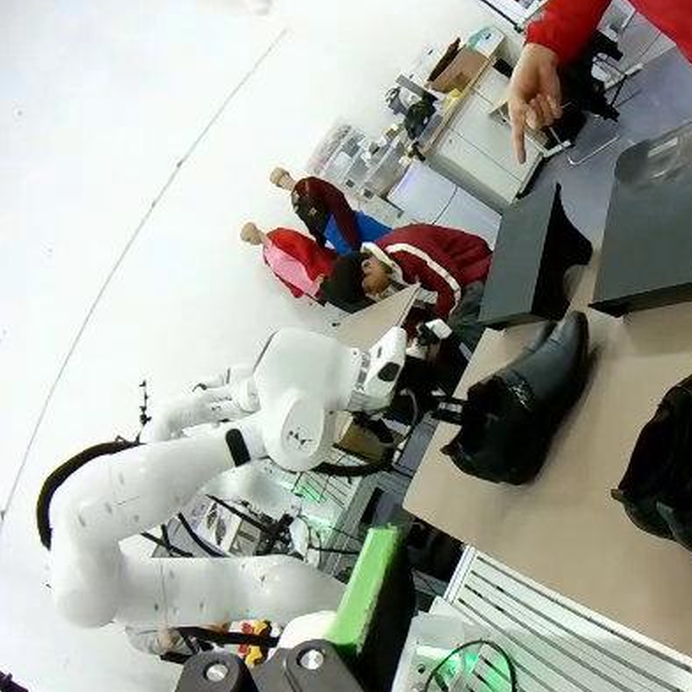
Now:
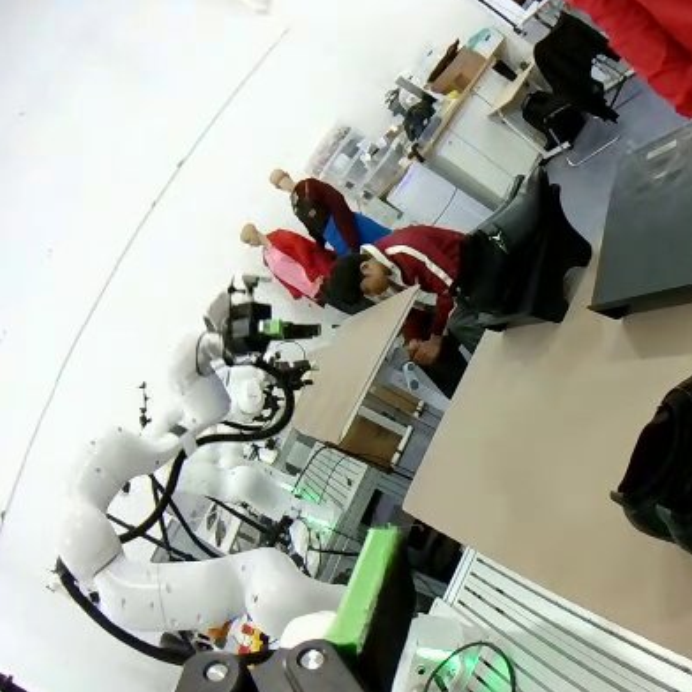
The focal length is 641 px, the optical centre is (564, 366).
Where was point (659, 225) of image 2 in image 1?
[660, 223]
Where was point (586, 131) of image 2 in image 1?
[587, 130]
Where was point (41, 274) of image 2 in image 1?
[41, 273]
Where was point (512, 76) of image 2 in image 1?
[512, 75]
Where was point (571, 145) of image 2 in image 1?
[571, 144]
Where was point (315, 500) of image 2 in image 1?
[315, 498]
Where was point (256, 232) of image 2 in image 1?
[257, 230]
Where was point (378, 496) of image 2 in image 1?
[378, 495]
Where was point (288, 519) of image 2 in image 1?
[288, 518]
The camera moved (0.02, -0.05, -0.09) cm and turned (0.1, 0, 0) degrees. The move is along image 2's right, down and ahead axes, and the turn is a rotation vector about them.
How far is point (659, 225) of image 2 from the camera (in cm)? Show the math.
Match in image 1: (660, 223)
Lens distortion: small
Without the rotation = (660, 223) rotated by (-0.1, 0, 0) degrees = (660, 224)
Shift in x = 660 - 659 = 1 px, too small to triangulate
Depth: about 79.7 cm
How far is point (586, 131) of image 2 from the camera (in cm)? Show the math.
Match in image 1: (587, 130)
Lens distortion: too large to triangulate
Depth: about 452.1 cm
